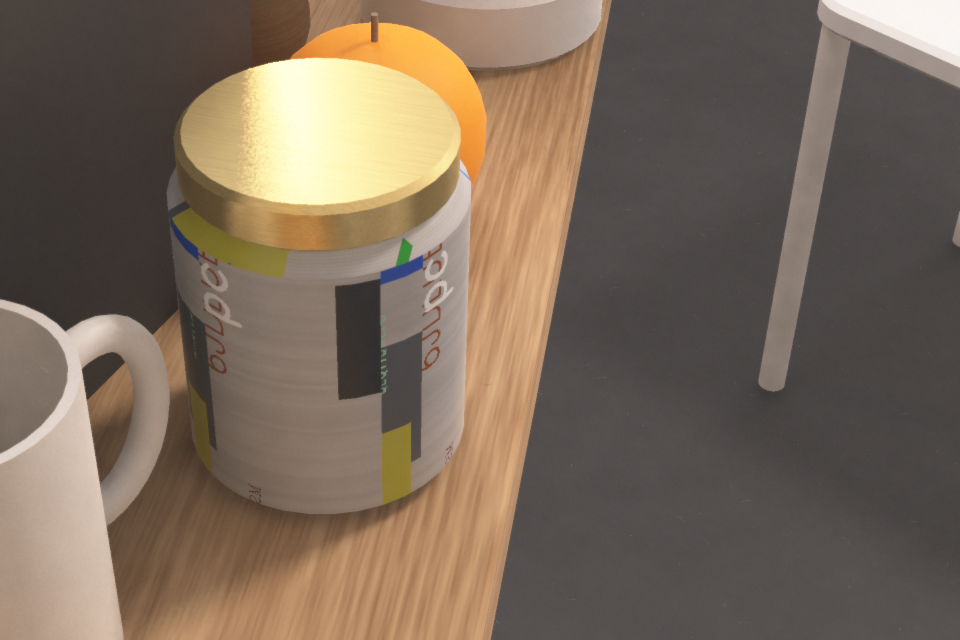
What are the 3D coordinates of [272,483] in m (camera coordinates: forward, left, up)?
(0.481, 0.060, -0.047)

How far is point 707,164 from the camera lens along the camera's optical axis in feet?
6.93

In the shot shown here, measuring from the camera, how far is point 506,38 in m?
0.69

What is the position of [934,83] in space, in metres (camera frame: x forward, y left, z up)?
(2.287, -0.625, 0.325)

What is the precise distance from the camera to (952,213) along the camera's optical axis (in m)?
2.04

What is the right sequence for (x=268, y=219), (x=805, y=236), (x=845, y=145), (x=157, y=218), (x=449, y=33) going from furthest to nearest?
(x=845, y=145) → (x=805, y=236) → (x=449, y=33) → (x=157, y=218) → (x=268, y=219)

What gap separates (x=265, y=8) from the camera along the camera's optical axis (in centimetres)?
64.5

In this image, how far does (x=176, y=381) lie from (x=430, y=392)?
10.5 centimetres

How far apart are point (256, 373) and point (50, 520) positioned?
0.08m

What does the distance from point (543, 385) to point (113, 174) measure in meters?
1.28

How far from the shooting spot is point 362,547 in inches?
19.07

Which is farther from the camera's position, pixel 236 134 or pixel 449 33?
pixel 449 33

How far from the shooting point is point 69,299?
19.84 inches

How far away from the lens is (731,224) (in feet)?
6.60

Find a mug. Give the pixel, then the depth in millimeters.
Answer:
[62,471], 387 millimeters

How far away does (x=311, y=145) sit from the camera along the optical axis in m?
0.45

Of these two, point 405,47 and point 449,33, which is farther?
point 449,33

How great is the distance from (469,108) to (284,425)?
0.16 metres
